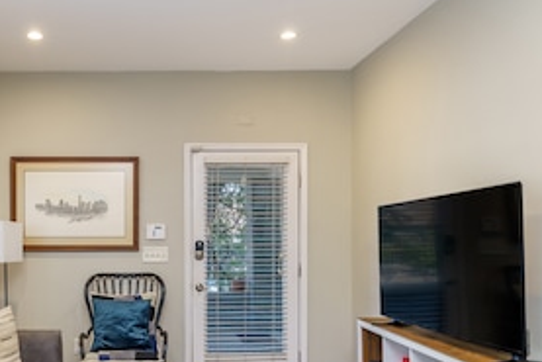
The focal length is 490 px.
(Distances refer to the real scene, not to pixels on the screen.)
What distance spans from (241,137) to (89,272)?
1.75m

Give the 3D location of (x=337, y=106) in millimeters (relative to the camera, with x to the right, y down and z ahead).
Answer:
(485, -612, 4590)

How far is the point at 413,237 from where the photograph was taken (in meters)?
3.10

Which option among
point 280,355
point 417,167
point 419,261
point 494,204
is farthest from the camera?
point 280,355

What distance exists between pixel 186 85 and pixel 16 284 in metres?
2.25

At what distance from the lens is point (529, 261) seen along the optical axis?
8.71ft

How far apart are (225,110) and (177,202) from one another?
0.89 metres

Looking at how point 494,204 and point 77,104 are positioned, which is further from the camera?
point 77,104

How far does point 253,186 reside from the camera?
4.35 metres

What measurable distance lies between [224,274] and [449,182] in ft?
6.06

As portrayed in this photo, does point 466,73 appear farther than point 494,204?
Yes

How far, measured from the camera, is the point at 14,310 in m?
3.63

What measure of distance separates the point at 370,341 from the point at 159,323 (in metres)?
1.65

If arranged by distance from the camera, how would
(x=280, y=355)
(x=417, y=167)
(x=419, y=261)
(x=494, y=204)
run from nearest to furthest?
(x=494, y=204)
(x=419, y=261)
(x=417, y=167)
(x=280, y=355)

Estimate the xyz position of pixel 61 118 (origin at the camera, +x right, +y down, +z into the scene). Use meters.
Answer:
(-1.79, -0.54, 3.92)

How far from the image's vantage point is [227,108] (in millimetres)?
4329

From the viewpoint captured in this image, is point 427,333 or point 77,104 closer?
point 427,333

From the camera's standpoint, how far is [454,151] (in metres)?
3.25

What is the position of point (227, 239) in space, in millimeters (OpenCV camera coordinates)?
(-406, 516, 4234)

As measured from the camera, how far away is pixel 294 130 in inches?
175

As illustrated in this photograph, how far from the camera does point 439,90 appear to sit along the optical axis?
3.42 metres

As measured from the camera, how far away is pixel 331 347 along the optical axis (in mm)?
4357

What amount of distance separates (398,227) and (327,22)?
4.67 ft
